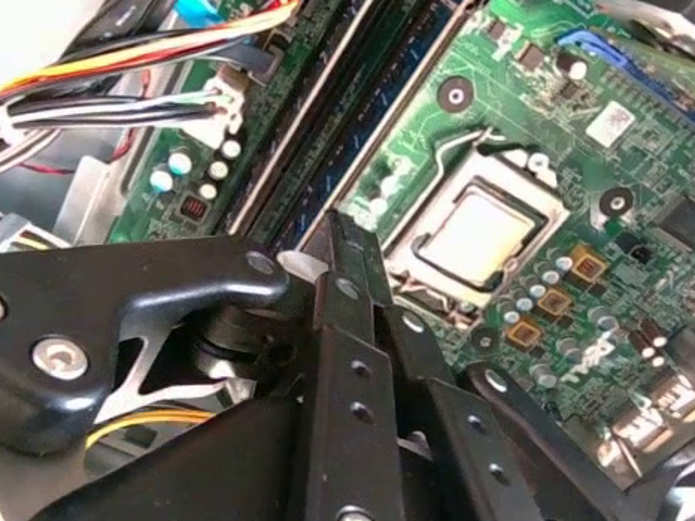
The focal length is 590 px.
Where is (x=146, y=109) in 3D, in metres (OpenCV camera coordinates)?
(-0.054, -0.040, 0.156)

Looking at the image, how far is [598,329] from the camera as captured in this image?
255mm

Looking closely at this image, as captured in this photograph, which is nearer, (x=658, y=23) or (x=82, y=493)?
(x=82, y=493)

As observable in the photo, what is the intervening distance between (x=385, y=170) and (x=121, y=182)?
0.331 feet

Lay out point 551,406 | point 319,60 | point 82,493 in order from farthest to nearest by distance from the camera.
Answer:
point 551,406 → point 319,60 → point 82,493

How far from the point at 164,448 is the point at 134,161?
169 millimetres

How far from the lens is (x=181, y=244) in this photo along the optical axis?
0.355 ft

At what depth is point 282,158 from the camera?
0.668 ft

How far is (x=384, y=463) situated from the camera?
0.253ft

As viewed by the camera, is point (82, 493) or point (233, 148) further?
point (233, 148)

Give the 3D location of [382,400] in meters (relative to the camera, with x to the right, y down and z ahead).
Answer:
(0.005, 0.021, 0.090)

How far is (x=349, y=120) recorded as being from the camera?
197 mm

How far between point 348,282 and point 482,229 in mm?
109

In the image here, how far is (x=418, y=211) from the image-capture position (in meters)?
0.221

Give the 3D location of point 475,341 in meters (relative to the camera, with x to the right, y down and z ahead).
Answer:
(0.054, 0.035, 0.257)

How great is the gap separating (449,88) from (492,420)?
5.22 inches

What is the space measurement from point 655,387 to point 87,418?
10.41 inches

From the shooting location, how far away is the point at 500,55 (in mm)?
199

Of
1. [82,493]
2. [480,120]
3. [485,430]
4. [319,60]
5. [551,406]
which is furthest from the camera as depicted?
[551,406]

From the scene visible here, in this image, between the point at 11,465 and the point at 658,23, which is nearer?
the point at 11,465

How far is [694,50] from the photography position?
138mm

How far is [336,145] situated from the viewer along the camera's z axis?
199 mm

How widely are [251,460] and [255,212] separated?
142mm
